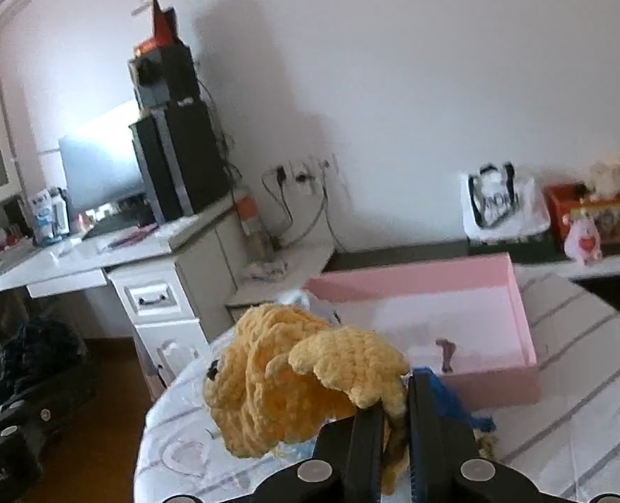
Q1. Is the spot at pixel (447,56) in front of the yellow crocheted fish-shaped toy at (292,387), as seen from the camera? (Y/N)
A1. N

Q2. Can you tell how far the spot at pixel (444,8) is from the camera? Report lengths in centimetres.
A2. 131.3cm

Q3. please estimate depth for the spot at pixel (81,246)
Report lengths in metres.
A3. 1.752m

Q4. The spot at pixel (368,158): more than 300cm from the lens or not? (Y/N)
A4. N

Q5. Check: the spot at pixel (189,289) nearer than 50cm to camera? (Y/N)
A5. N

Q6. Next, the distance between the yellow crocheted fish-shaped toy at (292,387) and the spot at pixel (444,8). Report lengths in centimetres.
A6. 156.6cm

